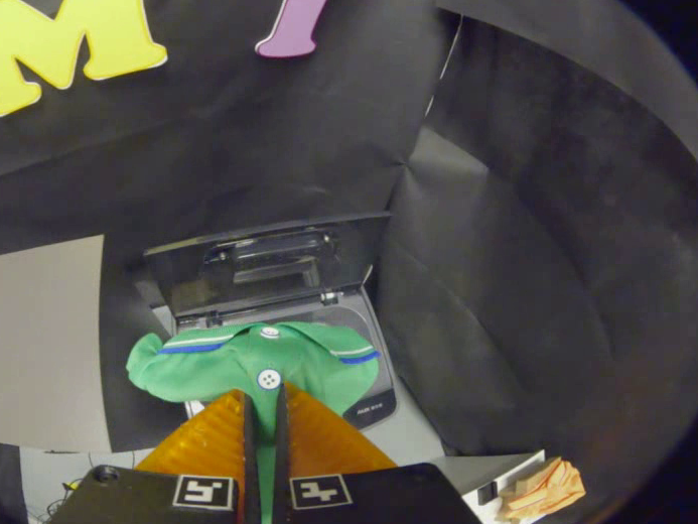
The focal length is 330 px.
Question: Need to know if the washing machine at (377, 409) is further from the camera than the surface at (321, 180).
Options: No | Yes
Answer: No

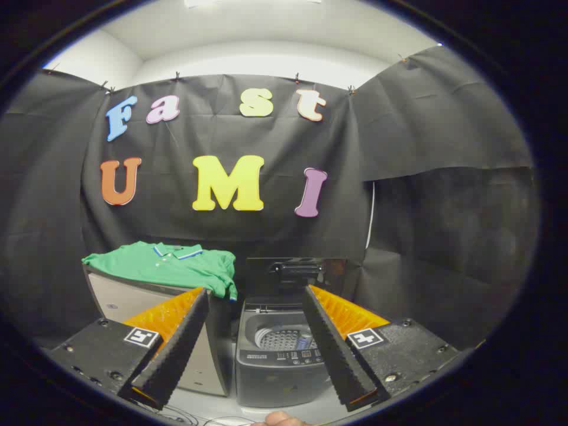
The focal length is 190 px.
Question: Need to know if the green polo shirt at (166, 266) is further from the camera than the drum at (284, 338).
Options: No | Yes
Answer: No

